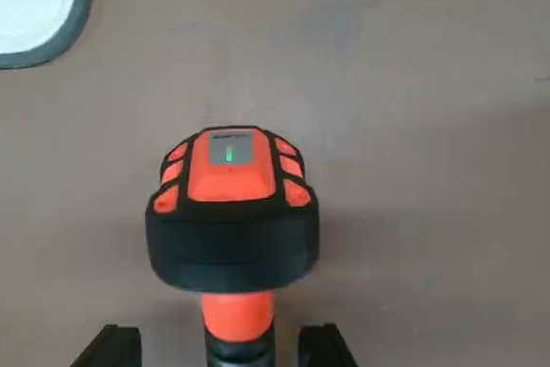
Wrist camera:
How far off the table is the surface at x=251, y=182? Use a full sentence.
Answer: Relative to the table, the height of the surface at x=251, y=182 is 0.083 m.
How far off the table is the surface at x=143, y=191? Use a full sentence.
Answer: Relative to the table, the height of the surface at x=143, y=191 is 0.000 m.
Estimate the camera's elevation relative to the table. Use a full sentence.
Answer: The lens's height over the table is 0.217 m.
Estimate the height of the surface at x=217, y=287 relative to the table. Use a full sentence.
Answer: Measured up from the table, the surface at x=217, y=287 is at 0.098 m.
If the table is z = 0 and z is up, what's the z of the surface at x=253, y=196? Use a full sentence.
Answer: The surface at x=253, y=196 is 0.088 m above the table.
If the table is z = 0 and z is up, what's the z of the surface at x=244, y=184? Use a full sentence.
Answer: Measured up from the table, the surface at x=244, y=184 is at 0.084 m.
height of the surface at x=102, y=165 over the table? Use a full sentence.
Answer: The surface at x=102, y=165 is 0.000 m above the table.
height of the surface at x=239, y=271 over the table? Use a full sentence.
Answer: The surface at x=239, y=271 is 0.099 m above the table.
